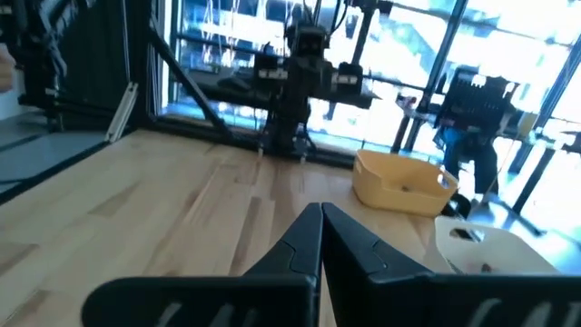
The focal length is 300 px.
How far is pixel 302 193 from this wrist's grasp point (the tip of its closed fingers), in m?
0.477

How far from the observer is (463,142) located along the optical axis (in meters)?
2.868

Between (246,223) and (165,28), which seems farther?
(165,28)

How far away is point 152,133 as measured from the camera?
2.297 feet

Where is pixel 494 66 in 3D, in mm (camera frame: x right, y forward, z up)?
(2302, 3392, 1137)

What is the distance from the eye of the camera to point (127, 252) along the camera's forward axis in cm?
35.3

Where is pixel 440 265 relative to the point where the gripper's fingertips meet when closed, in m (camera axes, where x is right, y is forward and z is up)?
(0.181, 0.280, -0.116)

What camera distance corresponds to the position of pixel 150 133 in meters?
0.691

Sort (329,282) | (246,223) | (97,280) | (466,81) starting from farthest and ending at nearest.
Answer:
(466,81), (246,223), (97,280), (329,282)

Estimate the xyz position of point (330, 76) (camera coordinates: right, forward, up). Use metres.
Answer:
(0.059, 0.505, 0.150)

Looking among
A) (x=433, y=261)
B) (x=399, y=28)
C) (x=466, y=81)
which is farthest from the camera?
(x=399, y=28)

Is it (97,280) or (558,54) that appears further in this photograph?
(558,54)

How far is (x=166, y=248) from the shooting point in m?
0.374

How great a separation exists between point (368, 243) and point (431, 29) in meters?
3.831

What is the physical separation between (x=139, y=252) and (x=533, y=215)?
362.4 centimetres

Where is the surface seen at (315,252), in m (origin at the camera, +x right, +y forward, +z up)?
(0.004, 0.068, -0.020)

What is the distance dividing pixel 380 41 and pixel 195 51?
2069 mm

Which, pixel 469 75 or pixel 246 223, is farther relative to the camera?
pixel 469 75

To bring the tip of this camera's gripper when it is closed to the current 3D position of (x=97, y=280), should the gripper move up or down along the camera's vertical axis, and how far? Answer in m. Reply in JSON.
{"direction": "down", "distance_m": 0.105}

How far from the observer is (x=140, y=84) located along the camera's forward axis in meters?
0.668

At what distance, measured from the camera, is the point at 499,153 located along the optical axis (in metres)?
2.683

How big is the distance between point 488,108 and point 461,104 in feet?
0.699

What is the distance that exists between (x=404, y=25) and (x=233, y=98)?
293.5 cm

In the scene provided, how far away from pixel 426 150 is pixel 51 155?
11.817 ft

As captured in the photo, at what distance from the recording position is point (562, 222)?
113.88 inches

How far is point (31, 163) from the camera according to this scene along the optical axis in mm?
476

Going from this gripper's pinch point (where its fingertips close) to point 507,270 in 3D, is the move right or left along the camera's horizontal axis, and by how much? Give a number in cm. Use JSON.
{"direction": "right", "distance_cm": 30.2}
